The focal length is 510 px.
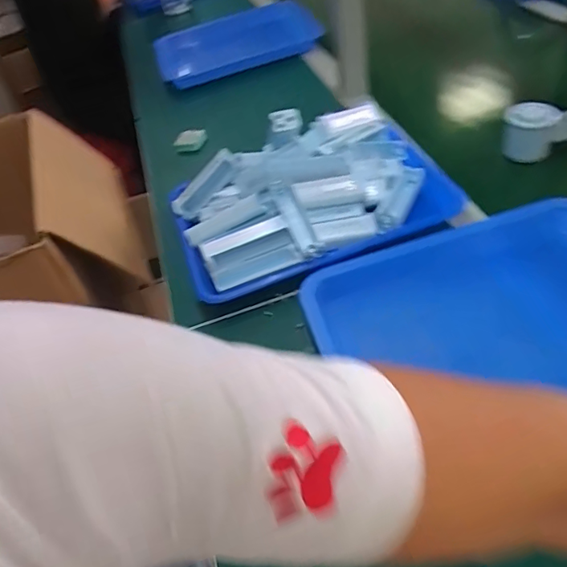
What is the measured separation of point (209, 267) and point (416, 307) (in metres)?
0.240

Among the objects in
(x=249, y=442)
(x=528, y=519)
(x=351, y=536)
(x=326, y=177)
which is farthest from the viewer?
(x=326, y=177)

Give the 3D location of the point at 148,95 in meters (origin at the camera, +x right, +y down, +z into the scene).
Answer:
(-0.275, -0.385, 1.038)

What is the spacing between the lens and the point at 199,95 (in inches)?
39.38

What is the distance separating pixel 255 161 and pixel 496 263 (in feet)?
1.059

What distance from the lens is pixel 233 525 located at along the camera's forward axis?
172 millimetres

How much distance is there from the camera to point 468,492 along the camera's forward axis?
0.222 meters

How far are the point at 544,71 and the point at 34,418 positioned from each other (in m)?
1.134

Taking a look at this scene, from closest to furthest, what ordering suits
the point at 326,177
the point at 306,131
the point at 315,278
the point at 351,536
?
the point at 351,536 < the point at 315,278 < the point at 326,177 < the point at 306,131

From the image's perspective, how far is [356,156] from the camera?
24.56 inches

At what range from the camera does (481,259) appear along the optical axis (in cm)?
54.9

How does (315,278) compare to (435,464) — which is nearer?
(435,464)

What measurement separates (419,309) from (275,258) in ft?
0.572

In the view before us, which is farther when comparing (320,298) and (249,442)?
(320,298)

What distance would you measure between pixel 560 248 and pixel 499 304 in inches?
3.35

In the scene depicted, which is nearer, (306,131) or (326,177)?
(326,177)

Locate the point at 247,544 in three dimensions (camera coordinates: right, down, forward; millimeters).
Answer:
(-13, 92, 179)

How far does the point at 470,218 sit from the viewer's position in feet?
1.843

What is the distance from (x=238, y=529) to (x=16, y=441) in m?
0.078

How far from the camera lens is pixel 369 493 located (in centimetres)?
18.7

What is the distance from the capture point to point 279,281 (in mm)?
560

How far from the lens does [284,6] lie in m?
1.097

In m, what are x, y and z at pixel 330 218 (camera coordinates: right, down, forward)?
(0.057, -0.079, 0.620)
